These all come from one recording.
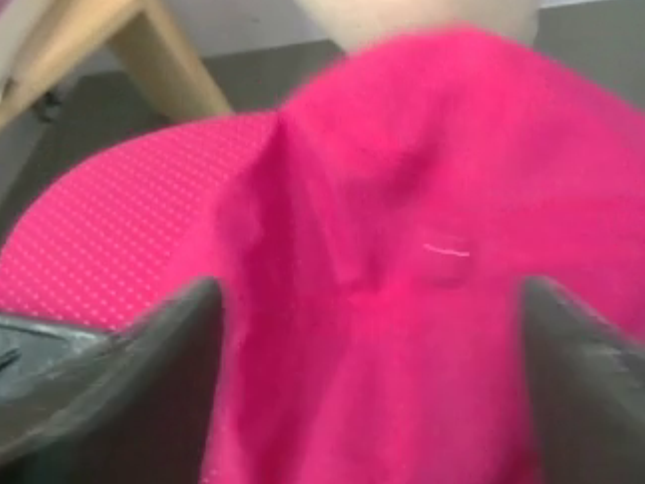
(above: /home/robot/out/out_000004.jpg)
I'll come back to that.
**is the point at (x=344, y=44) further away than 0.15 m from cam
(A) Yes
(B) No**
(A) Yes

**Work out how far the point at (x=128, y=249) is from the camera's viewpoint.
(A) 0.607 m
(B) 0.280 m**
(B) 0.280 m

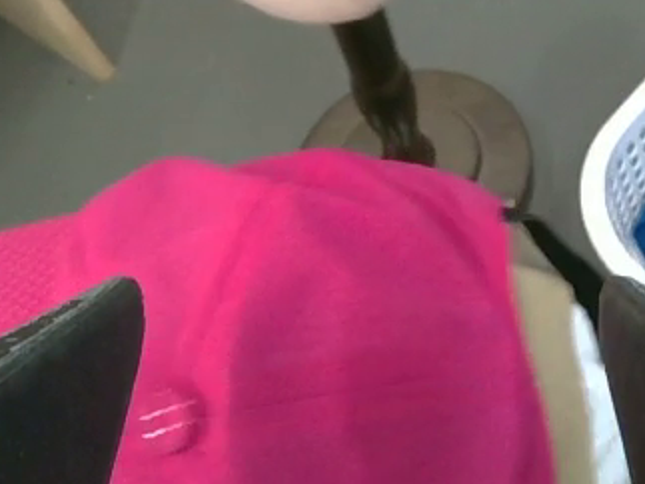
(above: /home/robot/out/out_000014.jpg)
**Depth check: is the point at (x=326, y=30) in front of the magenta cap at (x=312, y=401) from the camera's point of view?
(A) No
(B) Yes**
(A) No

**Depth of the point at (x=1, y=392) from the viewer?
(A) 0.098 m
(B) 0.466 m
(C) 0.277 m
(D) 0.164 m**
(A) 0.098 m

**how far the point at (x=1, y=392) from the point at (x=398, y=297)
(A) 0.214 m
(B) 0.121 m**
(B) 0.121 m

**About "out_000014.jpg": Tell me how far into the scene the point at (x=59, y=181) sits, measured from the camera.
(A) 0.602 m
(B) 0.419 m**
(A) 0.602 m

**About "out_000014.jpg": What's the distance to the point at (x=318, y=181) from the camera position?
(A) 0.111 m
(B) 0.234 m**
(B) 0.234 m

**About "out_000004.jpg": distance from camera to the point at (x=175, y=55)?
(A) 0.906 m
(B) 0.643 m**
(B) 0.643 m

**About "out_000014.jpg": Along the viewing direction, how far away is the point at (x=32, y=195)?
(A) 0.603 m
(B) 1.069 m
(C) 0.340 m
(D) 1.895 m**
(A) 0.603 m

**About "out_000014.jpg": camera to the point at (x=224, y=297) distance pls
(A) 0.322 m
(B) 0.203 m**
(B) 0.203 m

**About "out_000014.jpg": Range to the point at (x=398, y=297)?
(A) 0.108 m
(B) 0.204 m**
(B) 0.204 m

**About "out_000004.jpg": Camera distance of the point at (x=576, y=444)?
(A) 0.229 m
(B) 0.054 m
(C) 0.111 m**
(C) 0.111 m

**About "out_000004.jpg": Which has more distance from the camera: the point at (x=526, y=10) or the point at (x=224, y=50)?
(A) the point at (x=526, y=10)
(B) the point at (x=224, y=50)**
(B) the point at (x=224, y=50)

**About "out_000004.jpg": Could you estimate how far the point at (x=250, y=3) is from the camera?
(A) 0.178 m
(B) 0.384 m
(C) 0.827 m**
(C) 0.827 m

